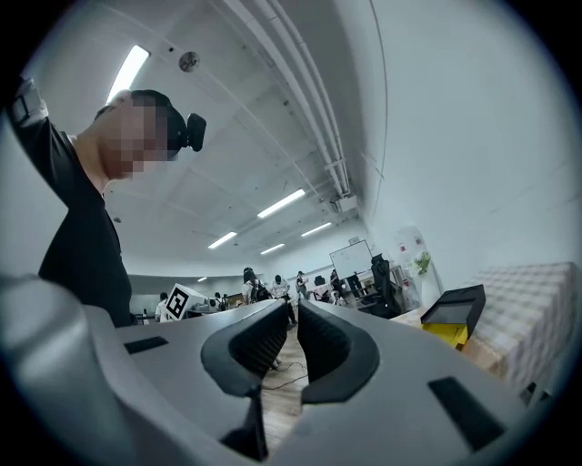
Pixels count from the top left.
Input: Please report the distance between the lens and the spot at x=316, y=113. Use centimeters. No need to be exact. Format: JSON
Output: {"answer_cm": 135}
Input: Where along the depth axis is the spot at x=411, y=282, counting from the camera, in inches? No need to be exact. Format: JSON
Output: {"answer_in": 52}
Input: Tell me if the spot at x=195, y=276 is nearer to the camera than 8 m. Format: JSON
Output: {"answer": true}
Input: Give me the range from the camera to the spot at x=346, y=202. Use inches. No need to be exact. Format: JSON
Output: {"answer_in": 149}
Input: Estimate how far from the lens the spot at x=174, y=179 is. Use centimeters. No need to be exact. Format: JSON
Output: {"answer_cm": 244}
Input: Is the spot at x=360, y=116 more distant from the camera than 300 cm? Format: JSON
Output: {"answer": false}
